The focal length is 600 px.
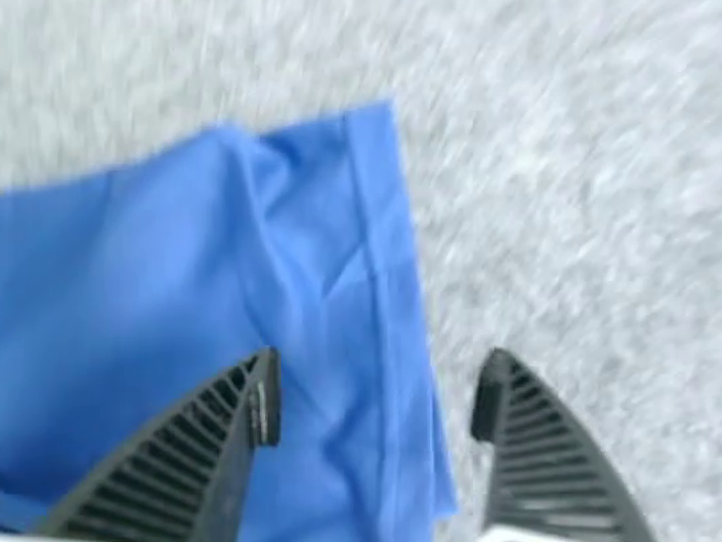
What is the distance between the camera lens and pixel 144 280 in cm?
21.8

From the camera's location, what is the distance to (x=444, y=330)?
0.697ft

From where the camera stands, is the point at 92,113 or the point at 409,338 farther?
the point at 92,113

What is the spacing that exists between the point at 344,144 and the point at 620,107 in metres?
0.10

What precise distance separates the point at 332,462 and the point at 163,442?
0.380 ft

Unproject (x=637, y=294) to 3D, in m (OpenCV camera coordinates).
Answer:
(0.091, 0.008, 0.205)

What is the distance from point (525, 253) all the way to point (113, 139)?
178 mm

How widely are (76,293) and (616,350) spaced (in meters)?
0.19

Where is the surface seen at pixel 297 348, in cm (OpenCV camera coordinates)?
(-2.2, 2.7, 21.0)

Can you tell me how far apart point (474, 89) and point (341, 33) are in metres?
0.06

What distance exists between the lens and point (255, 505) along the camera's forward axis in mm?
201

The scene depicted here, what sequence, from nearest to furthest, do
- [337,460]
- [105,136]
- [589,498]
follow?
[589,498]
[337,460]
[105,136]

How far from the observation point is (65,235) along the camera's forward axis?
23.2 centimetres

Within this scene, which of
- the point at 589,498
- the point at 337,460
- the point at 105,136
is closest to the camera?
the point at 589,498

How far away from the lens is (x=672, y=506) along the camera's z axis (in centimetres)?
18.6

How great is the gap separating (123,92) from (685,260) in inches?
9.19

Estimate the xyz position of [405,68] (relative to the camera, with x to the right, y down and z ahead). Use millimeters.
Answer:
(18, -83, 245)

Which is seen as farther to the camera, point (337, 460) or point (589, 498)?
point (337, 460)

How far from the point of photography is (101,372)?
21.4 centimetres

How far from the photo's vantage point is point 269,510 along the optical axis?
0.657 feet

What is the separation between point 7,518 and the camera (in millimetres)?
201

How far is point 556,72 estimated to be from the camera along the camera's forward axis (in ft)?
0.77
